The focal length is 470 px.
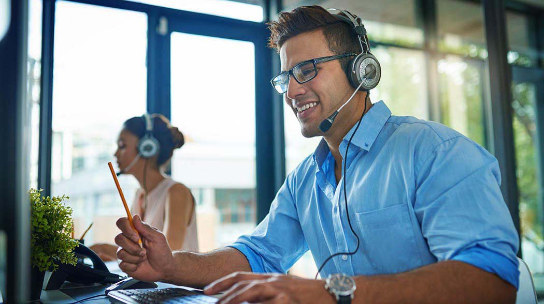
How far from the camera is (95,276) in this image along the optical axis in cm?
134

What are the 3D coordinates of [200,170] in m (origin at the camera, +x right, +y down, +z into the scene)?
(-0.52, 0.13, 3.42)

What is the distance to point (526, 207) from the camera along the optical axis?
3.60 meters

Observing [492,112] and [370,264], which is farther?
[492,112]

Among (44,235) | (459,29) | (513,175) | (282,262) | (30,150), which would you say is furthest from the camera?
(459,29)

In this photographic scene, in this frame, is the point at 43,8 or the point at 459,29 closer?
the point at 43,8

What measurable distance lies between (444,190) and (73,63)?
2.59m

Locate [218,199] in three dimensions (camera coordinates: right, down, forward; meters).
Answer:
(-0.41, 0.37, 3.60)

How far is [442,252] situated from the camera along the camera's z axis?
0.98 meters

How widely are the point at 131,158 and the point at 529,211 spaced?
9.70 feet

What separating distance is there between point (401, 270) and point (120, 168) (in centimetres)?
198

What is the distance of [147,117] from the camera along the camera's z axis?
2.68 m

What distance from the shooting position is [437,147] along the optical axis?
3.59 feet

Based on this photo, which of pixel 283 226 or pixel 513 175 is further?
pixel 513 175

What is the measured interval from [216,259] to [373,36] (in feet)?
9.90

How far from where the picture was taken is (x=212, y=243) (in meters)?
3.50

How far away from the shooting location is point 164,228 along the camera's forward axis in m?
2.49

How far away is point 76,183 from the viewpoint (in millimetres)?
2994

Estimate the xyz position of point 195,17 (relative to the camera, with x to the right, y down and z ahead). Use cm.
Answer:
(-53, -94, 328)

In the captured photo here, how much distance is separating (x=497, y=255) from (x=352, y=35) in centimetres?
83

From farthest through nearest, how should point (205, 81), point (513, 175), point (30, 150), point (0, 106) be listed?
point (205, 81), point (513, 175), point (30, 150), point (0, 106)

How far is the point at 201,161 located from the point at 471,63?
2435 mm

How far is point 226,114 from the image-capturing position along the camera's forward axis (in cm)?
341
